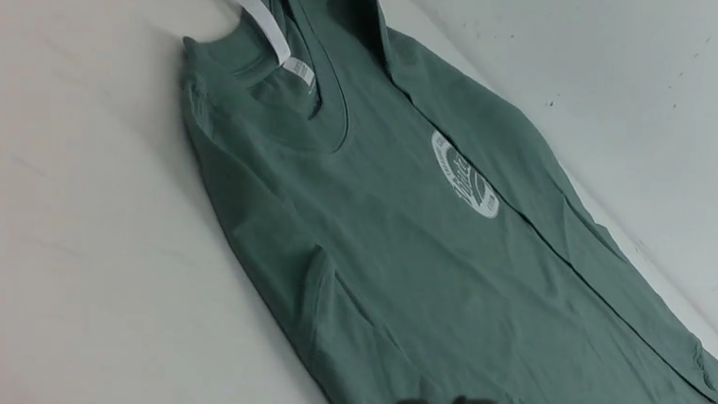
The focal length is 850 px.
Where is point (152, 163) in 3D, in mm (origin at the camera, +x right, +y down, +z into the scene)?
(-88, -16, 377)

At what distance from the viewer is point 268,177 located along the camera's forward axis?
41.8cm

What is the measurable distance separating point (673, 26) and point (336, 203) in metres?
0.508

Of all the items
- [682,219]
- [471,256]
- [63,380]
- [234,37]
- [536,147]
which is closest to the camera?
[63,380]

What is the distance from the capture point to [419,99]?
0.665 meters

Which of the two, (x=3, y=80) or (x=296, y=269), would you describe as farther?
(x=296, y=269)

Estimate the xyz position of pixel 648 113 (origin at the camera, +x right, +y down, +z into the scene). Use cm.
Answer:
(30.5, -9.4, 88.8)

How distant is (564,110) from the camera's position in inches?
35.45

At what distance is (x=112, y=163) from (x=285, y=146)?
0.116 meters

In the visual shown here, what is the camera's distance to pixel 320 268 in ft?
1.302

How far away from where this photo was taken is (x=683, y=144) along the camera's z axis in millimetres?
908

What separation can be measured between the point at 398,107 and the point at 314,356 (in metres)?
0.295

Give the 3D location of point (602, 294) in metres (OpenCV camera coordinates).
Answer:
(0.223, 0.084, 0.765)

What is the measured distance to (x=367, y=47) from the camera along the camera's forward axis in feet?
2.117

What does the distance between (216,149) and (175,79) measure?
54mm

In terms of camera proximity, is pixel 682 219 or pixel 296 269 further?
pixel 682 219

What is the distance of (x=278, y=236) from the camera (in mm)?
391

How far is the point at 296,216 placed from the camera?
0.424 meters

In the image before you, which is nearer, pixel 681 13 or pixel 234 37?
pixel 234 37

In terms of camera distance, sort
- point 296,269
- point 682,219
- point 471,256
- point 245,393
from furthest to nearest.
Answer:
1. point 682,219
2. point 471,256
3. point 296,269
4. point 245,393

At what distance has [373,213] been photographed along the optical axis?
49.5 cm

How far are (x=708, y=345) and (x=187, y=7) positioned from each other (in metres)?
0.788

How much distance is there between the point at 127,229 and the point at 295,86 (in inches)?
7.27
